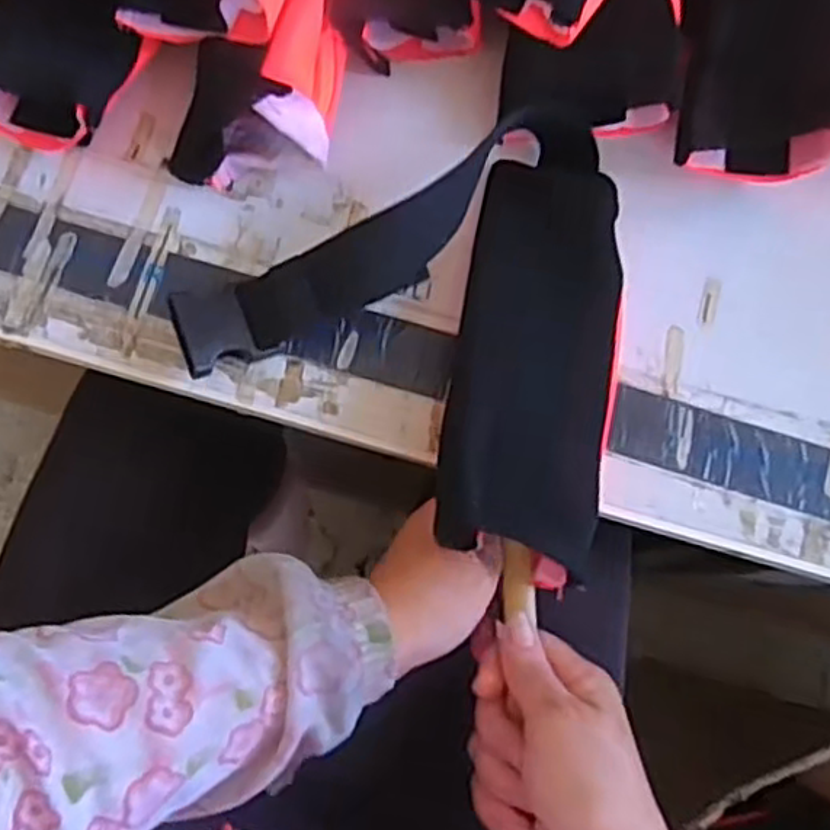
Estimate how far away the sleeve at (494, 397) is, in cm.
46.4
